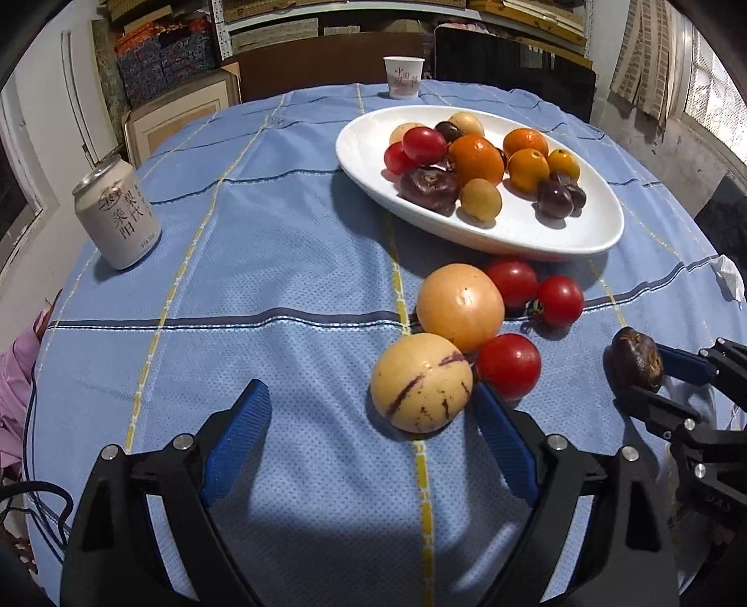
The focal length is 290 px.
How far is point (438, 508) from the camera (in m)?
0.093
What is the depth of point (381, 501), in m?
0.097
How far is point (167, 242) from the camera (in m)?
0.201
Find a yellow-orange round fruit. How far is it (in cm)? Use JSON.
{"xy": [460, 305], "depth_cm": 12.3}
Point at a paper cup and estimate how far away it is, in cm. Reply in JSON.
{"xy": [404, 77], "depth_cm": 37.7}
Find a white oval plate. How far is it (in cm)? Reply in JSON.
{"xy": [364, 135], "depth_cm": 23.1}
